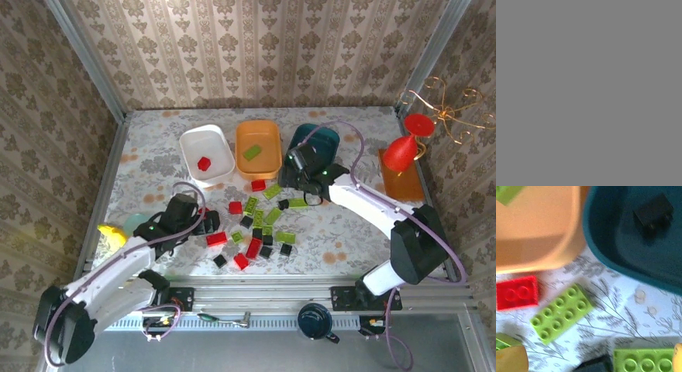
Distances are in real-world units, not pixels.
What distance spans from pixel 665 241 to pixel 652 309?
7.1 cm

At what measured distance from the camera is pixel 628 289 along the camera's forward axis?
0.214m

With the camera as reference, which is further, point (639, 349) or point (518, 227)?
point (518, 227)

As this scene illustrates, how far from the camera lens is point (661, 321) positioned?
201 millimetres

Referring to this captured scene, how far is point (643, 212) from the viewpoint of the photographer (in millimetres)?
186

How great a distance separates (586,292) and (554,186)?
0.136 meters

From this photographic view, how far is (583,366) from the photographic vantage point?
0.187m

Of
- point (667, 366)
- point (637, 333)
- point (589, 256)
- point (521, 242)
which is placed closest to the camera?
point (667, 366)

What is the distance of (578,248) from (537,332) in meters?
0.095

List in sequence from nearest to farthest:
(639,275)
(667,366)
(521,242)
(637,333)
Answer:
1. (639,275)
2. (667,366)
3. (637,333)
4. (521,242)

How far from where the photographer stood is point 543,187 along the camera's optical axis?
253 mm

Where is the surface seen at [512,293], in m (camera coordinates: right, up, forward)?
(-0.082, -0.016, 0.224)

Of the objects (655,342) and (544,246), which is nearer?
(655,342)

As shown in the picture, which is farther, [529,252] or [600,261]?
[529,252]

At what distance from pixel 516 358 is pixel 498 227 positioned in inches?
8.63

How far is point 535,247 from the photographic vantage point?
24.6 centimetres

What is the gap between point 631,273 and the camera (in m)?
0.149

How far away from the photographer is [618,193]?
208 millimetres

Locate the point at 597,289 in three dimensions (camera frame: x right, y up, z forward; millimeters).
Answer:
(9, -12, 222)

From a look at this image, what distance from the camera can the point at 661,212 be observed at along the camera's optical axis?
0.597ft

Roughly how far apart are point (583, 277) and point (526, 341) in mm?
98

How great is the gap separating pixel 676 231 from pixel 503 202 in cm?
20.8

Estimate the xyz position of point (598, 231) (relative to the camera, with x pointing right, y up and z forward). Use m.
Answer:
(0.009, 0.043, 0.184)
